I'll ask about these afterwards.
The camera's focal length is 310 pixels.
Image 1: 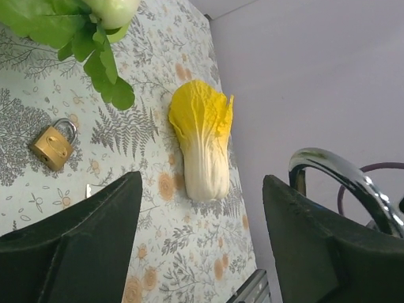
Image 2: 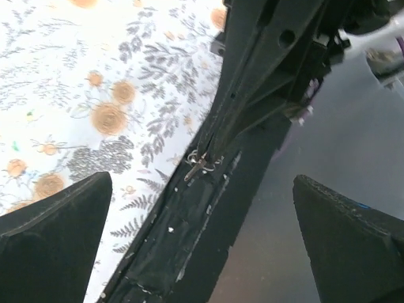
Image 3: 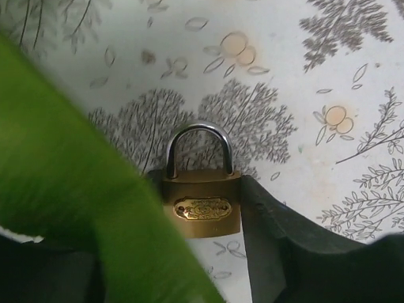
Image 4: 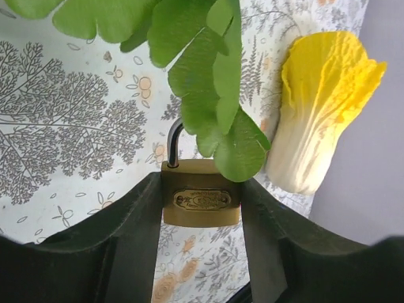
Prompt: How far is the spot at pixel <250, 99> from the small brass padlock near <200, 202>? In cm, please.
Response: Approx. 23.4 cm

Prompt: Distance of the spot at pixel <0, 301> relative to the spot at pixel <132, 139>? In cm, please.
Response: Approx. 20.1 cm

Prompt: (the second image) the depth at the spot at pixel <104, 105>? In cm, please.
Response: Approx. 38.9 cm

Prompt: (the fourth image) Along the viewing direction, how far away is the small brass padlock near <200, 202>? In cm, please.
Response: Approx. 13.9 cm

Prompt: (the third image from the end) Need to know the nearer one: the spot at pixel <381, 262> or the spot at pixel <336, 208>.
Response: The spot at pixel <381, 262>

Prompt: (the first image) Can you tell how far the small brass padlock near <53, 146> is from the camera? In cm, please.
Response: Approx. 31.1 cm

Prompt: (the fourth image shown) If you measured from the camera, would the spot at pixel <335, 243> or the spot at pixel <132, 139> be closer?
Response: The spot at pixel <335, 243>

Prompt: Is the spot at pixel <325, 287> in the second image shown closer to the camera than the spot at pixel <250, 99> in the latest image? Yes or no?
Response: Yes

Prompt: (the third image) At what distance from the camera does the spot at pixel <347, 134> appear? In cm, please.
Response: Approx. 15.1 cm

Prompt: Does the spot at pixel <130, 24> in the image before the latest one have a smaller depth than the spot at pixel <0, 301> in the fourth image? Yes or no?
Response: No

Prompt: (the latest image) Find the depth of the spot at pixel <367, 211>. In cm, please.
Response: Approx. 67.9 cm

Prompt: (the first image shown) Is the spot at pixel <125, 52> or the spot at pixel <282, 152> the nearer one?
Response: The spot at pixel <125, 52>

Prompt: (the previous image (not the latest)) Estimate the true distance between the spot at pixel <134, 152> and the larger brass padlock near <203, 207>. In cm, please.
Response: Approx. 4.1 cm

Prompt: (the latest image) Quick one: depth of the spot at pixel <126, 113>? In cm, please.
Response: Approx. 22.1 cm

